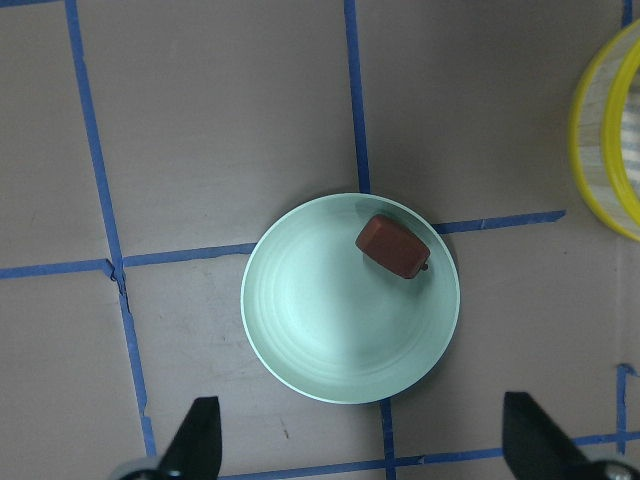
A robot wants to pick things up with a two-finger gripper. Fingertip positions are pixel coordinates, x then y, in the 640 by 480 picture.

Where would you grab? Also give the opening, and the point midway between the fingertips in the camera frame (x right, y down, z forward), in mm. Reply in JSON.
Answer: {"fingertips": [[361, 181], [362, 267]], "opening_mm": 78, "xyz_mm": [35, -15, 417]}

